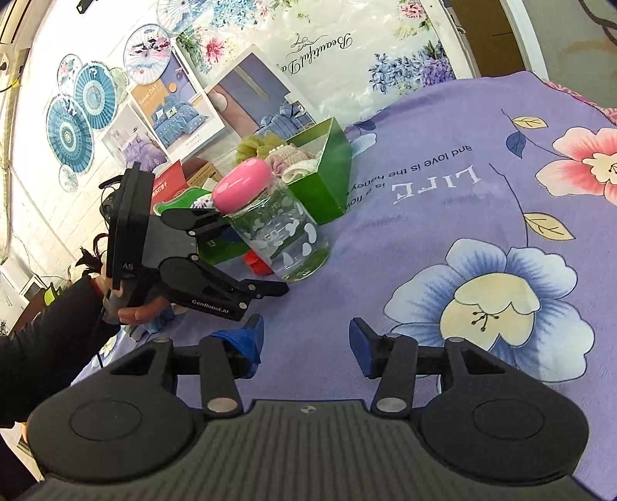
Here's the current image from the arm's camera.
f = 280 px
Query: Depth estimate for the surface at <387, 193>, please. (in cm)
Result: 32.0cm
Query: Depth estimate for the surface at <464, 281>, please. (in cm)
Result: 17.6cm
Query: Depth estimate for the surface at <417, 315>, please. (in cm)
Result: 17.7cm
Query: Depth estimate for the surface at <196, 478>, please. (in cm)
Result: 3.5cm
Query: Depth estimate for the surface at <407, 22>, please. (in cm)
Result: 37.5cm
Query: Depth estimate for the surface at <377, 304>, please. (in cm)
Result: 20.6cm
